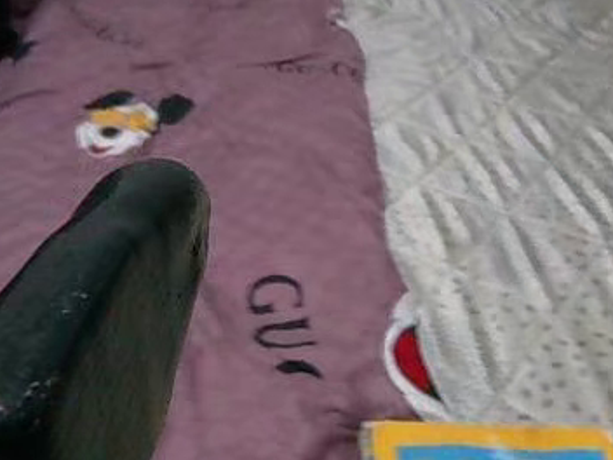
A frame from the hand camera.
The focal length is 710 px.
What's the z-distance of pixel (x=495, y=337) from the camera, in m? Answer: 0.534 metres
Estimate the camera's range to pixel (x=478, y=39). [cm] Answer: 92.9 centimetres
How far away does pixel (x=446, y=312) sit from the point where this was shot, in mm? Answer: 558 millimetres
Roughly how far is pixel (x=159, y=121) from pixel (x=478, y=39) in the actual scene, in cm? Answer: 44.1 centimetres
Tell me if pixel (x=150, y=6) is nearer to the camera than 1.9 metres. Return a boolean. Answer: true
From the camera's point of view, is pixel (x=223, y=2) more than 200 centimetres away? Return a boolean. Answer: false
